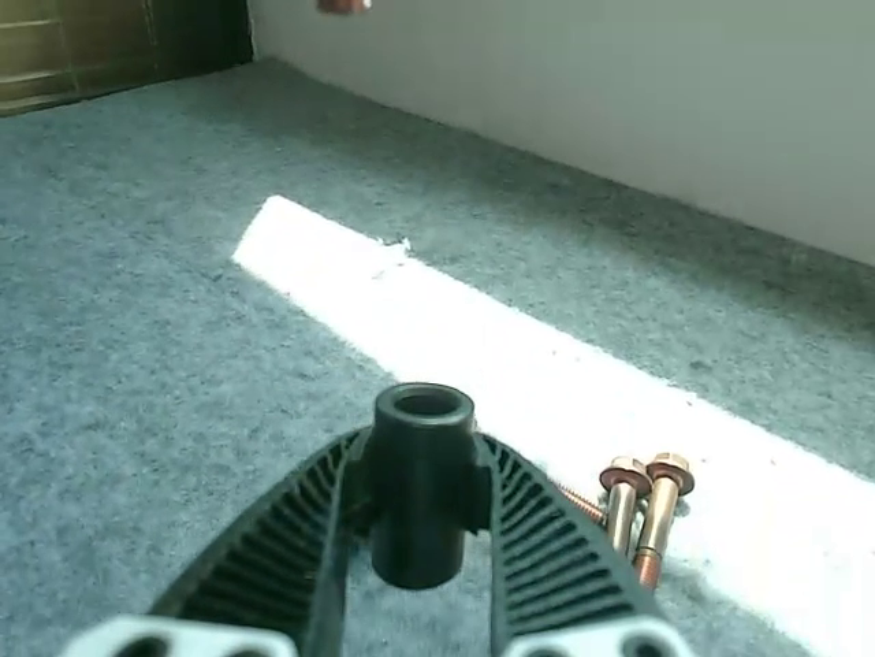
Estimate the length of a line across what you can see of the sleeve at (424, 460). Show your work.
Physical size ≈ 3.9 cm
Edges: (424, 383), (424, 589)
Size in pixels = 589 - 383 = 206 px
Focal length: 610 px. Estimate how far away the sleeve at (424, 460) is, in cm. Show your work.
Depth = focal length · physical size / size in pixels = 610 · 3.9 / 206 = 11.5 cm
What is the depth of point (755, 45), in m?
0.389
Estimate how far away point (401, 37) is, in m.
0.569
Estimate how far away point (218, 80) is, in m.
0.654
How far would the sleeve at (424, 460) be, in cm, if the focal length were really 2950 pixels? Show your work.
Depth = focal length · physical size / size in pixels = 2950 · 3.9 / 206 = 55.8 cm
